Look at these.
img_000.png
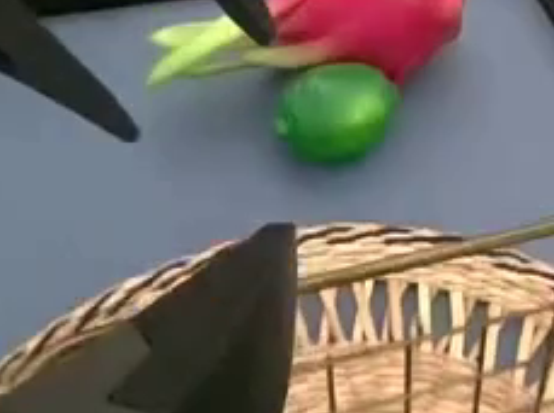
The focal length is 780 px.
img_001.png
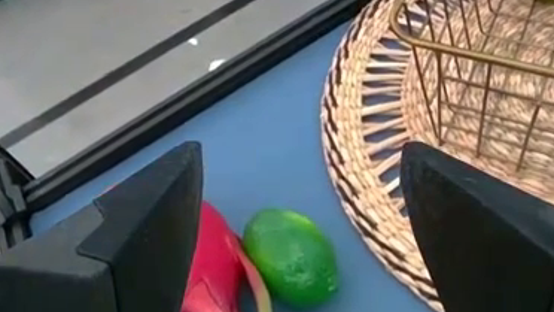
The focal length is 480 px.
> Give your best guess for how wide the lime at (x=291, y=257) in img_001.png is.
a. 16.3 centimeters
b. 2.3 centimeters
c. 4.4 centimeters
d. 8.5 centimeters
c
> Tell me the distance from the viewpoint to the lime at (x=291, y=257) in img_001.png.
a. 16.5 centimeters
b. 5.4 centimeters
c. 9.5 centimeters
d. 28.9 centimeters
d
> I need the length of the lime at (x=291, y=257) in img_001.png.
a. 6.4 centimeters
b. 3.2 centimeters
a
